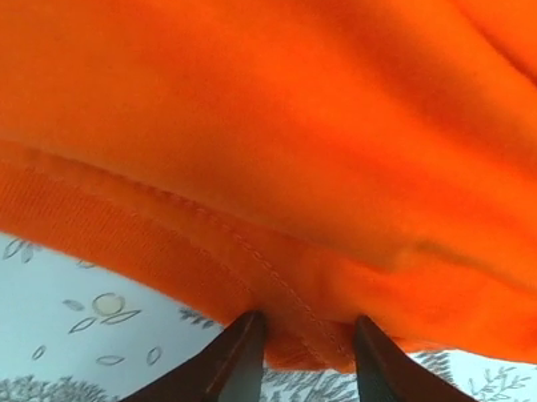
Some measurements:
so is the orange shirt @ <472, 143> left of the tool tip or what no
What's the remaining forward stroke to the orange shirt @ <472, 143>? (in mm) Roughly is fine. Leave out the unit. 19
